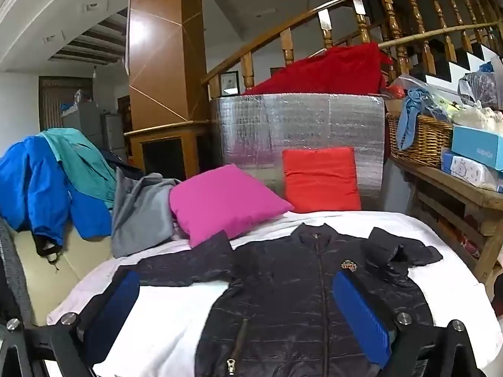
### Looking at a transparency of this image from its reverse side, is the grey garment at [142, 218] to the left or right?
Right

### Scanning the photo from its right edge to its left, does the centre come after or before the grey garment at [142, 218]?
Before

